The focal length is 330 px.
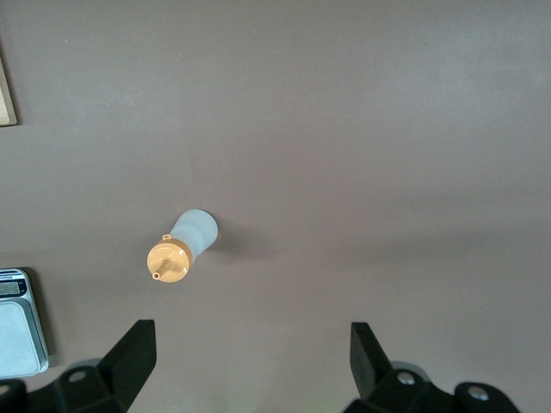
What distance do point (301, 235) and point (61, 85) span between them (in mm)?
455

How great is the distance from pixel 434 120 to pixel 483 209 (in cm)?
17.3

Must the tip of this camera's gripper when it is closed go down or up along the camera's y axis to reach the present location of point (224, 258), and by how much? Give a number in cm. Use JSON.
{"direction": "down", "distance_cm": 2.8}

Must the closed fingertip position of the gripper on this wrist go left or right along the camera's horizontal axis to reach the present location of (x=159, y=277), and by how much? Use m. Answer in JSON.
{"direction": "left", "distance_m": 0.131}

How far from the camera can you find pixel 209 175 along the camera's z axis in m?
0.55

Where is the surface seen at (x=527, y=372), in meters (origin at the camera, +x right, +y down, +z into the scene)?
(0.468, 0.310, 0.620)

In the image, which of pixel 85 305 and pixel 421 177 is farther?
pixel 85 305

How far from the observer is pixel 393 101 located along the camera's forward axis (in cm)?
51.9

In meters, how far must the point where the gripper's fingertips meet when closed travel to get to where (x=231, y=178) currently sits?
0.41

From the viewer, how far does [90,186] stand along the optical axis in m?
0.56

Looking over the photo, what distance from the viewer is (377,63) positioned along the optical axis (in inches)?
20.00

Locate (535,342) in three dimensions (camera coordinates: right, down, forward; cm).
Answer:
(47.4, 24.8, 60.7)

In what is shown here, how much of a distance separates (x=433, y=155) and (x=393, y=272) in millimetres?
208

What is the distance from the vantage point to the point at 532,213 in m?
0.56

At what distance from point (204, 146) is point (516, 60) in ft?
1.64

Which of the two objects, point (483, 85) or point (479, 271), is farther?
point (479, 271)

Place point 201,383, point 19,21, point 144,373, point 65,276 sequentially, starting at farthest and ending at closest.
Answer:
point 201,383
point 65,276
point 19,21
point 144,373

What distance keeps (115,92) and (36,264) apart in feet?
1.11

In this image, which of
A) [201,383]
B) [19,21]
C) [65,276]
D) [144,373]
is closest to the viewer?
[144,373]

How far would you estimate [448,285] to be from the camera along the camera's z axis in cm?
58.4

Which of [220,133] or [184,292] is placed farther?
[184,292]

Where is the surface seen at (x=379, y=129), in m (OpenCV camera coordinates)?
(0.162, -0.125, 0.529)

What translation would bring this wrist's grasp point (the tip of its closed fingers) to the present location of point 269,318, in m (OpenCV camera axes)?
(-0.003, 0.142, 0.440)

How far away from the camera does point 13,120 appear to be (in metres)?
0.53

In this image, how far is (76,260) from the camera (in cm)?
58.6

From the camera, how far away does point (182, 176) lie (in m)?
0.55

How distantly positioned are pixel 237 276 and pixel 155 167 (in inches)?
9.13
